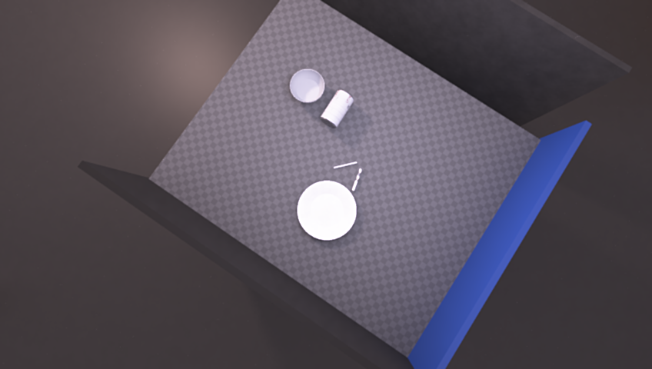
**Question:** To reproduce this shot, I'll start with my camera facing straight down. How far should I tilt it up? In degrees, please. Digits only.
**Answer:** 6

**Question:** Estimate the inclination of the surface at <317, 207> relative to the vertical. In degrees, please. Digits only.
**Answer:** 90

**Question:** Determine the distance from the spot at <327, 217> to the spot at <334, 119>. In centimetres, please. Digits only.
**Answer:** 33.8

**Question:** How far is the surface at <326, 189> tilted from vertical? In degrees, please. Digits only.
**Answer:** 68

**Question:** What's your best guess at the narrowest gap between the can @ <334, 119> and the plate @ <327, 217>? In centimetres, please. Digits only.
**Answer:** 18.6

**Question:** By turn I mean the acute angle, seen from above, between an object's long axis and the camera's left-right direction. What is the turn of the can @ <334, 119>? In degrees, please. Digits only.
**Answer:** 58

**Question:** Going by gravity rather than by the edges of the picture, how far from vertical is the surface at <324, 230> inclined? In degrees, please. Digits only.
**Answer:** 69

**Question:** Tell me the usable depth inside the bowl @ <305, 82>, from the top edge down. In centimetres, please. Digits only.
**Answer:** 4.2

